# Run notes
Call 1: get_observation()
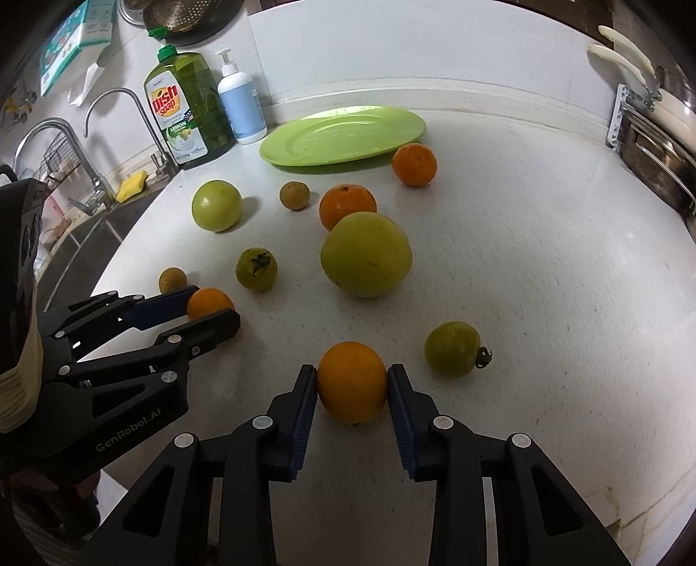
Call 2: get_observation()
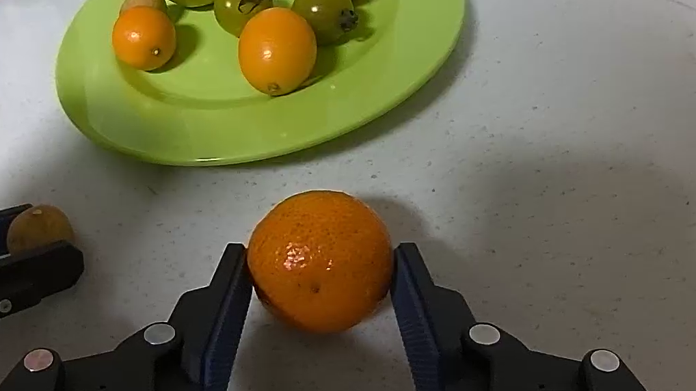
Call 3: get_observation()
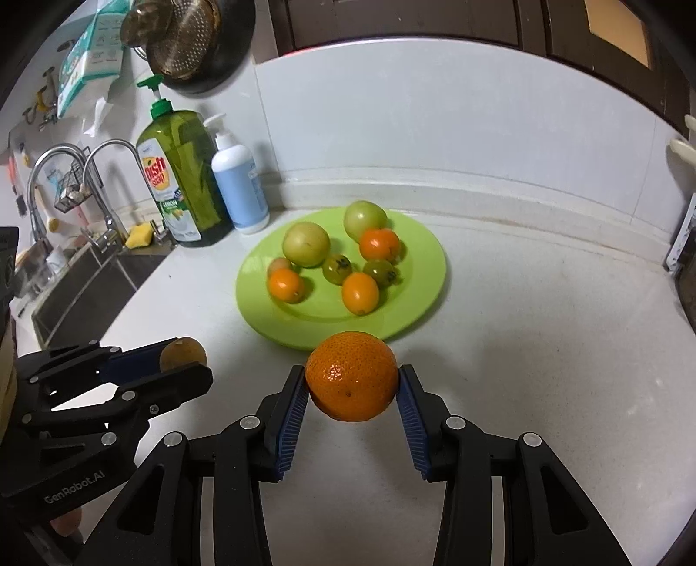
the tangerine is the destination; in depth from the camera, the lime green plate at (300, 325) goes closer
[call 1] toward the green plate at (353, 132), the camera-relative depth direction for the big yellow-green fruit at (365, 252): farther
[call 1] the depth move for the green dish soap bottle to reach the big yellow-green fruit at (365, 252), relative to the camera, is closer
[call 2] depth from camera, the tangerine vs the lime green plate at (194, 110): closer
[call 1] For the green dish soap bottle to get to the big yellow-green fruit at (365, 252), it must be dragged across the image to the right.
